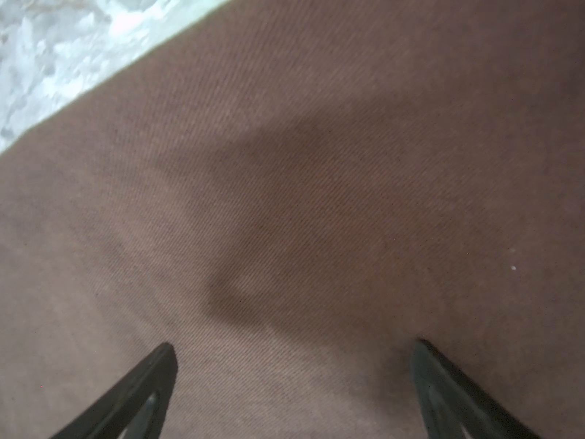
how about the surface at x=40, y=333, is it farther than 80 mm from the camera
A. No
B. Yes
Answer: B. Yes
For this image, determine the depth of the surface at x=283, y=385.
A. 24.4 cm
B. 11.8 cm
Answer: B. 11.8 cm
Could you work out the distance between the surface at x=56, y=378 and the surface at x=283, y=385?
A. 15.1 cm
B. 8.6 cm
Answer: A. 15.1 cm
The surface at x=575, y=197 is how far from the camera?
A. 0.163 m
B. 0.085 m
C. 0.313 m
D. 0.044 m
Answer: B. 0.085 m
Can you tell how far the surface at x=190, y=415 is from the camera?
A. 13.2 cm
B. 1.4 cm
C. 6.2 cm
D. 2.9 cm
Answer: A. 13.2 cm
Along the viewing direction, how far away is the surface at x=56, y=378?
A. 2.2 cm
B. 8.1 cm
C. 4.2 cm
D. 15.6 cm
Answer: D. 15.6 cm
